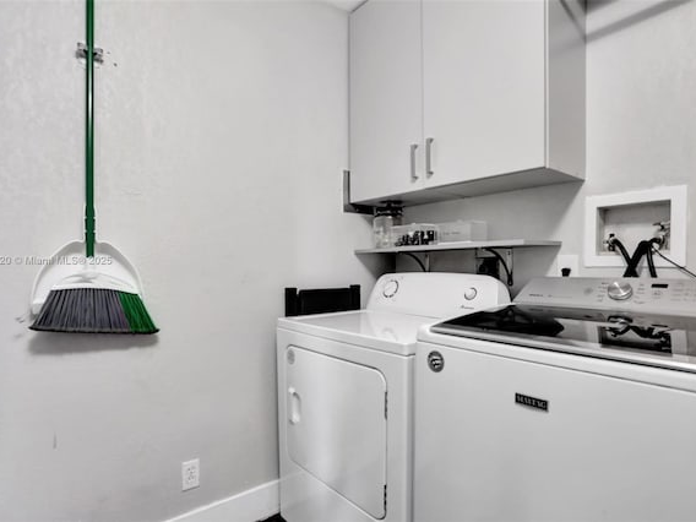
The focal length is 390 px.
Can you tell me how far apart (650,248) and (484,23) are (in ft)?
3.27

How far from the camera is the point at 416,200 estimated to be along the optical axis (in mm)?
2054

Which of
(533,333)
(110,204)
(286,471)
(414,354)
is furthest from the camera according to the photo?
(286,471)

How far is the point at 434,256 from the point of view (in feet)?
6.90

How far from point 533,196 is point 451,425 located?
1.08 meters

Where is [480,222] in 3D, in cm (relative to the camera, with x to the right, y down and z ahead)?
(61, -18, 181)

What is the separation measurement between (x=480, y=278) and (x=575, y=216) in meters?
0.44

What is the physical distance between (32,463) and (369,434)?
114 centimetres

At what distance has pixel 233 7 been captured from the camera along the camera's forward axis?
172 centimetres

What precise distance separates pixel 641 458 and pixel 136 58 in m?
1.95

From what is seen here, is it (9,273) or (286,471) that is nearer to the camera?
(9,273)

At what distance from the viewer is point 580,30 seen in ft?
4.90

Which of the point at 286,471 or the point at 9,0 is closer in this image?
the point at 9,0

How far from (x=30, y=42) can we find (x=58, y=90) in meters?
0.16

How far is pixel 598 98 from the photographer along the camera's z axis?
1.51 meters

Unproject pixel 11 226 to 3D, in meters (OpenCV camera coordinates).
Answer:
(-1.11, -0.11, 1.29)

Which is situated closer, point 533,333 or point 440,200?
point 533,333

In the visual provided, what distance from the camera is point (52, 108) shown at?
1.35 meters

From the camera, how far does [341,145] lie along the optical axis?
2.09 meters

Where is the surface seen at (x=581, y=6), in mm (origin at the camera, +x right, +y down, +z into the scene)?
(886, -965, 1498)

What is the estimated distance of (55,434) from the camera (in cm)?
136

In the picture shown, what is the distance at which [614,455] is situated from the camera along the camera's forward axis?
31.6 inches

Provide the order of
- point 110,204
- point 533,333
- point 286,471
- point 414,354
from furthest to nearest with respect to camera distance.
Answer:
point 286,471 → point 110,204 → point 414,354 → point 533,333
